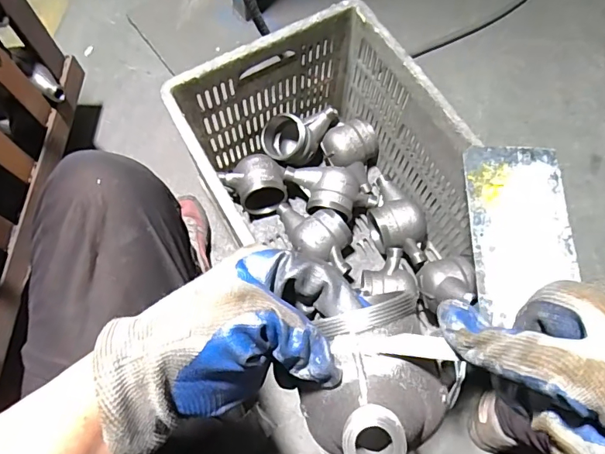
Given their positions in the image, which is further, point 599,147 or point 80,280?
point 599,147

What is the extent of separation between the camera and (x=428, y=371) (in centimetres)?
25.1

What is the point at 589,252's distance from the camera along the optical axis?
32.54 inches

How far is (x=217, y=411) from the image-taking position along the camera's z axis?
0.246 m

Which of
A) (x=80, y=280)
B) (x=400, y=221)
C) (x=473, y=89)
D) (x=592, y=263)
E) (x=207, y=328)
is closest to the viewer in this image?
(x=207, y=328)

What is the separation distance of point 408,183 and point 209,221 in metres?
0.351

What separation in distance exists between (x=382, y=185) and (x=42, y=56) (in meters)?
0.566

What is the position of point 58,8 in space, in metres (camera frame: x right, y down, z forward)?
(-0.500, -0.447, 0.945)

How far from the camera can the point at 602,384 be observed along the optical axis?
0.163 metres

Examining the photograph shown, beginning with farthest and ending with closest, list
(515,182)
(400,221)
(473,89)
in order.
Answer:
(473,89) > (400,221) > (515,182)

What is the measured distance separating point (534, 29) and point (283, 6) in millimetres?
518

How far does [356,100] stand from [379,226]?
0.746 ft

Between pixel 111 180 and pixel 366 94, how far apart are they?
1.641 feet

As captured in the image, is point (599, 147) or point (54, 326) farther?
point (599, 147)

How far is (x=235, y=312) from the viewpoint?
218 millimetres

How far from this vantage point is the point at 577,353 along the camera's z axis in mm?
175

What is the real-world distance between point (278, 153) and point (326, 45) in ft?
0.663

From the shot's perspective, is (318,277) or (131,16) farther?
(131,16)

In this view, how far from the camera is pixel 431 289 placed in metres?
0.686

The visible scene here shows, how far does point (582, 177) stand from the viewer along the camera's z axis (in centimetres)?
87.0

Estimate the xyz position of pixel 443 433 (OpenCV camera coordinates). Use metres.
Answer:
(0.216, 0.316, 0.712)

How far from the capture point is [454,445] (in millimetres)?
705

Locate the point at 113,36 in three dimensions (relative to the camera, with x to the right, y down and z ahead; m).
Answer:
(-0.379, -0.381, 0.924)
